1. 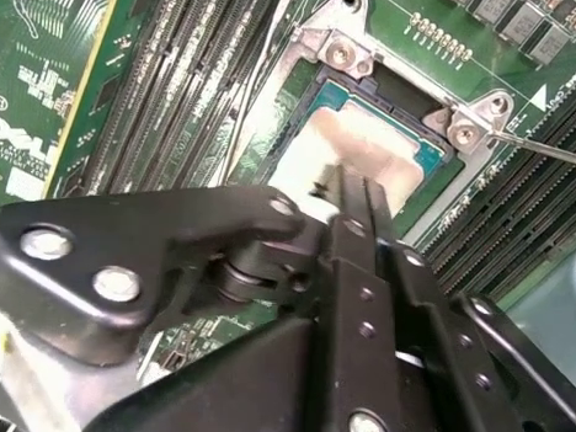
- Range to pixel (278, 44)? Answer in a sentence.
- Its depth is about 14.8 cm.
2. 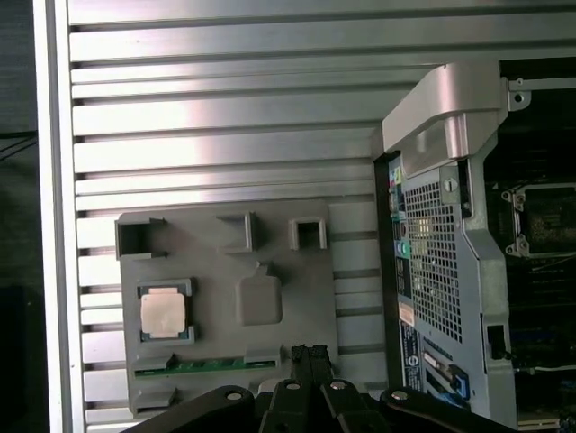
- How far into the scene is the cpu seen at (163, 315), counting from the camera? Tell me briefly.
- Approximately 35.1 cm.
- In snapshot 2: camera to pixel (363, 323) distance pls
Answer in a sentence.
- Its depth is about 37.6 cm.
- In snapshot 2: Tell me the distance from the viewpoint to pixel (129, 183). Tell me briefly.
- 37.7 cm.
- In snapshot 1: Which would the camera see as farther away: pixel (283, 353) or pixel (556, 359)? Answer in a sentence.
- Pixel (556, 359) is further.
